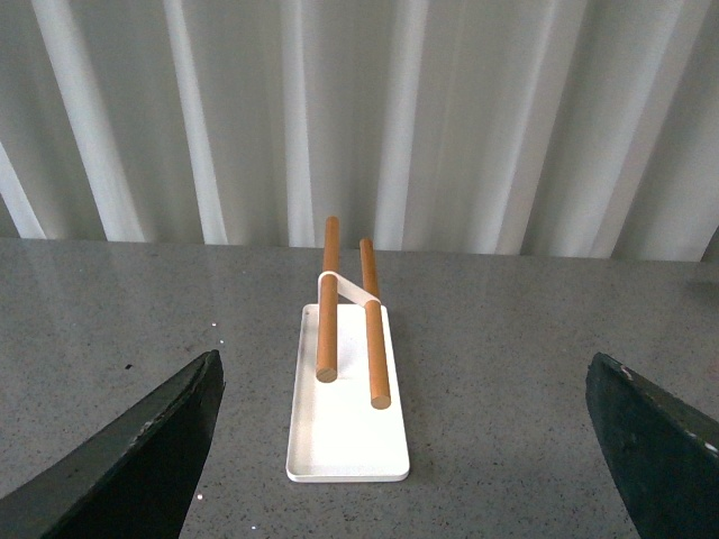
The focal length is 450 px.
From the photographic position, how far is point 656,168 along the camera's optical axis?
27.69 inches

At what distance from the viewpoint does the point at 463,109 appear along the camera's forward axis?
64.3 centimetres

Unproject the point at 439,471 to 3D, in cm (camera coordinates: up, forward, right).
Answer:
(-17.0, 38.9, 7.0)

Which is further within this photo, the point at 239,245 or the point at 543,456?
the point at 239,245

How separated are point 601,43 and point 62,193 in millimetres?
837

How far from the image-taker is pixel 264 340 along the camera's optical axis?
53.3cm

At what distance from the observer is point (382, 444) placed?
0.410 metres

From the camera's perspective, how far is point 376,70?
2.009 feet

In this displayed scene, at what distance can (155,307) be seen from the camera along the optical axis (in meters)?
0.584

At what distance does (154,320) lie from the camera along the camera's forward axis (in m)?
0.558

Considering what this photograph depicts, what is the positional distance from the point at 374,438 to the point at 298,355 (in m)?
0.138

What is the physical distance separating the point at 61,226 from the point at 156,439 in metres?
0.819

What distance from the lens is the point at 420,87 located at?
59.8 centimetres

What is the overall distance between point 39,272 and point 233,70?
40.5cm

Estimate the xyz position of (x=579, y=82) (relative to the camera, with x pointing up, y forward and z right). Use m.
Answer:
(0.275, 0.629, 0.312)

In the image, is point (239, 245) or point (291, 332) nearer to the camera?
point (291, 332)

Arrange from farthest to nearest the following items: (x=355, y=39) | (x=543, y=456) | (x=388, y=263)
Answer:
(x=388, y=263) → (x=355, y=39) → (x=543, y=456)

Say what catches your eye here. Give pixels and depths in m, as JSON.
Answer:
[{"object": "tray", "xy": [342, 432], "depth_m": 0.419}]
